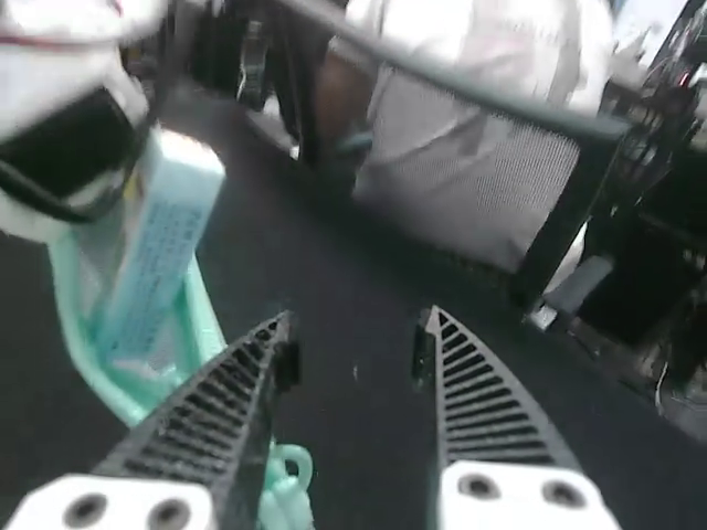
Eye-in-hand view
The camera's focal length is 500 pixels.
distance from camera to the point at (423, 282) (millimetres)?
486
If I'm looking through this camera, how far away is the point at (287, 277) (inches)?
17.9
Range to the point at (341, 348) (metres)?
0.400
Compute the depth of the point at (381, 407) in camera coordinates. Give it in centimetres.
36.3
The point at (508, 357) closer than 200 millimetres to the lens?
no
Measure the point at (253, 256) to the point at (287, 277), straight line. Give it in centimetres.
4.1
